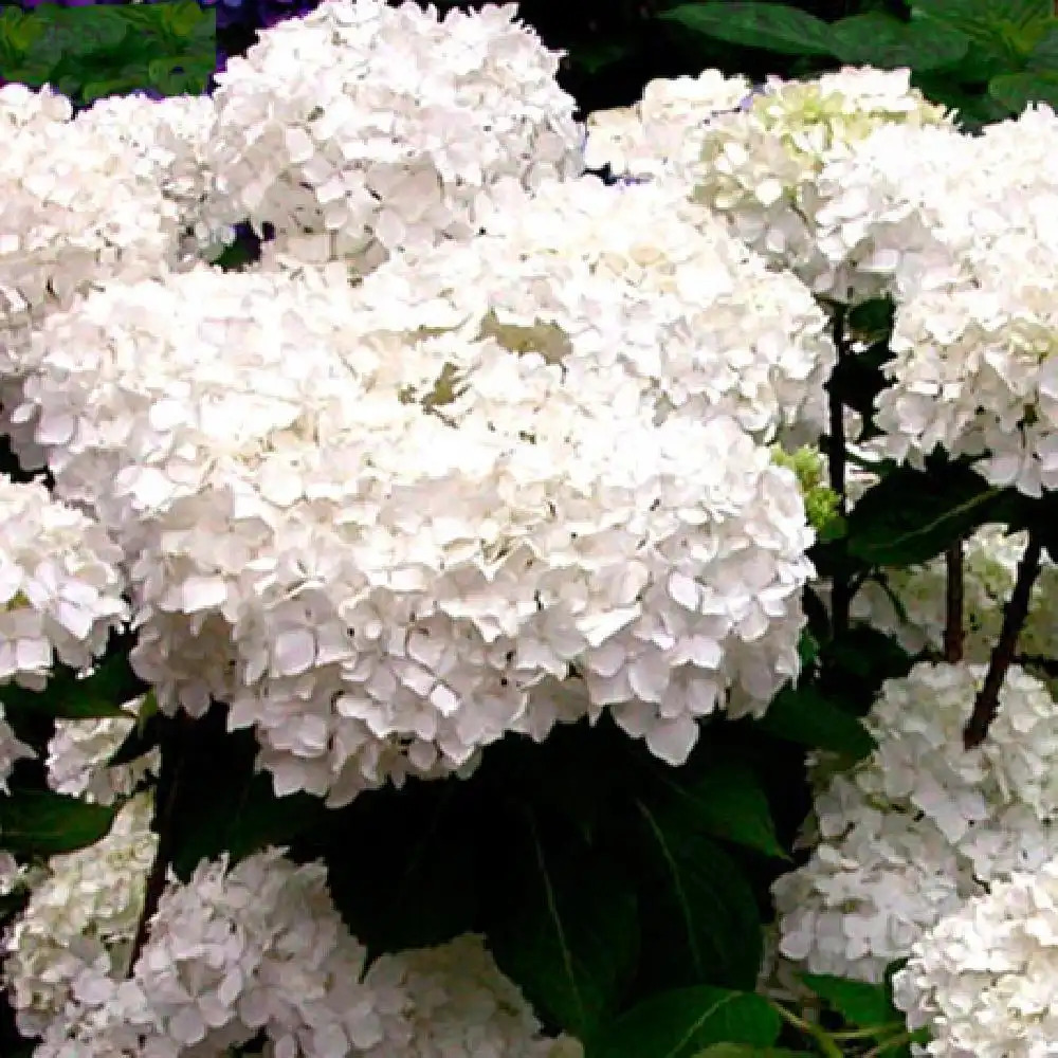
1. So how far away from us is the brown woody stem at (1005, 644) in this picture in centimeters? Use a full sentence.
Looking through the camera, the brown woody stem at (1005, 644) is about 111.8 cm away.
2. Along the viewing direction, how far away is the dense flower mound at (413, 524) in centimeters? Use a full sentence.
In camera coordinates, the dense flower mound at (413, 524) has a depth of 91.6 cm.
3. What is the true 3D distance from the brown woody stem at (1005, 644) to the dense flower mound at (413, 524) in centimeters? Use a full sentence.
The dense flower mound at (413, 524) lies at a distance from the brown woody stem at (1005, 644) of about 29.4 cm.
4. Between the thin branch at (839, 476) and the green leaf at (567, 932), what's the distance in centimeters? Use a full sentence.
As the crow flies, the thin branch at (839, 476) to the green leaf at (567, 932) is 26.3 cm.
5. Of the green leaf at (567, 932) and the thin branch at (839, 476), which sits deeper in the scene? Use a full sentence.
Between the green leaf at (567, 932) and the thin branch at (839, 476), the more distant from the lens is the thin branch.
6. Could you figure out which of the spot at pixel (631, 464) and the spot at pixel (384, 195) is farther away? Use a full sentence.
Between the spot at pixel (631, 464) and the spot at pixel (384, 195), the one lying at greater depth is the spot at pixel (384, 195).
